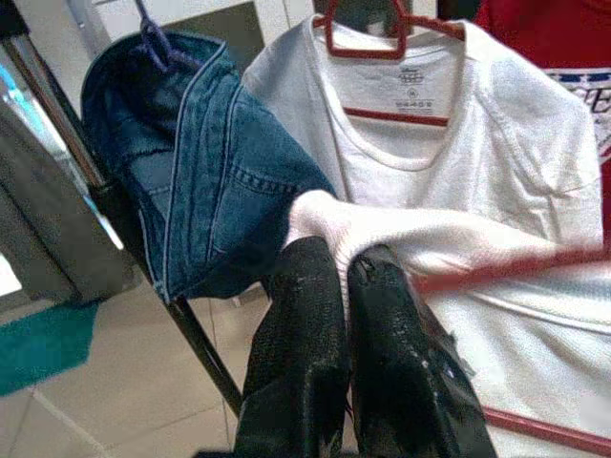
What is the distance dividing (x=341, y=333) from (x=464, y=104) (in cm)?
32.0

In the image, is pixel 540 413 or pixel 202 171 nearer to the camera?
pixel 540 413

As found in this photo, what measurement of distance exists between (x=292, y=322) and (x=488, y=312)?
73 millimetres

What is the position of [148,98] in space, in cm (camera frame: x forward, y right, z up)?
(35.0, -14.8, 11.6)

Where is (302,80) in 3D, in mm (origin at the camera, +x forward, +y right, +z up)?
(396, -10, 149)

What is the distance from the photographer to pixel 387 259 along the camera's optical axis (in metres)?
0.08

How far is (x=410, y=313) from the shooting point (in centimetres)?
6.6

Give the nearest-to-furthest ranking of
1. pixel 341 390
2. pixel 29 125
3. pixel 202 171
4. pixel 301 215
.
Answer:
pixel 341 390 < pixel 301 215 < pixel 202 171 < pixel 29 125

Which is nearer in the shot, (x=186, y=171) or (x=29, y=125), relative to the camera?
(x=186, y=171)

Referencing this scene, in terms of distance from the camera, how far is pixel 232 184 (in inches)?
10.39

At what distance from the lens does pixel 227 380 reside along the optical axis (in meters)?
0.53

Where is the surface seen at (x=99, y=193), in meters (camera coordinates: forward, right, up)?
(0.340, -0.186, 0.030)

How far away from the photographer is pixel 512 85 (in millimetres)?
308

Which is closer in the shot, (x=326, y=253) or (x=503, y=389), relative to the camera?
(x=326, y=253)

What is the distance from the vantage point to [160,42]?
30.5 centimetres

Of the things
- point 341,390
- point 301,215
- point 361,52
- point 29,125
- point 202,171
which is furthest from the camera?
point 29,125

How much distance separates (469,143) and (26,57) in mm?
349

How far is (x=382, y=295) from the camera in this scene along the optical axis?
0.07m

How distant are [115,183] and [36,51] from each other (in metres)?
0.11

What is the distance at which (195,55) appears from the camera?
11.97 inches

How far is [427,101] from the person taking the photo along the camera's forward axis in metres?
0.36

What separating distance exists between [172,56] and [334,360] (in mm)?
318

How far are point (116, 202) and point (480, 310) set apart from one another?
329mm
